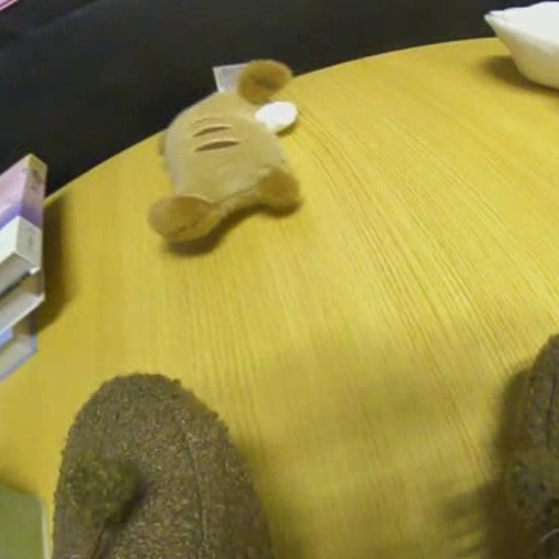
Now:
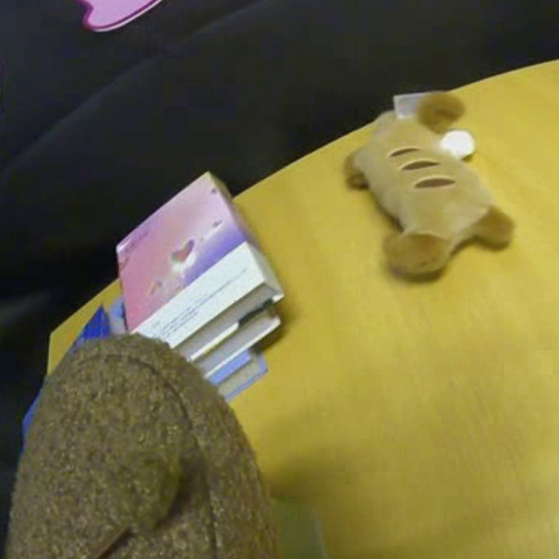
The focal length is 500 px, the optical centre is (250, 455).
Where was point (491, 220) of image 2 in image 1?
[272, 182]
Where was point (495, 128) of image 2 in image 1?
[334, 103]
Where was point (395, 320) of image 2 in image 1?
[158, 295]
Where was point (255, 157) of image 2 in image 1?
[94, 141]
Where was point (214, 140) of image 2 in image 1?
[55, 124]
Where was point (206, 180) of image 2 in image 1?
[26, 161]
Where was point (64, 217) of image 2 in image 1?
out of view
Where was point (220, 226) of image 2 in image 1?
[10, 202]
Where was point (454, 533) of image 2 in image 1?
hidden
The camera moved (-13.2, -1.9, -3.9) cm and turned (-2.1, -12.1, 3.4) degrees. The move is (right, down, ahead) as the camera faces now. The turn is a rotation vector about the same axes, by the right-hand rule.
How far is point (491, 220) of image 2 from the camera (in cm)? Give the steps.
Match in image 1: (272, 182)
Lens distortion: too large to triangulate
Depth by eye ≈ 33.8 cm
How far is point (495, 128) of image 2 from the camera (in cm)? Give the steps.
Match in image 1: (334, 103)
Lens distortion: too large to triangulate
Depth by eye ≈ 38.0 cm
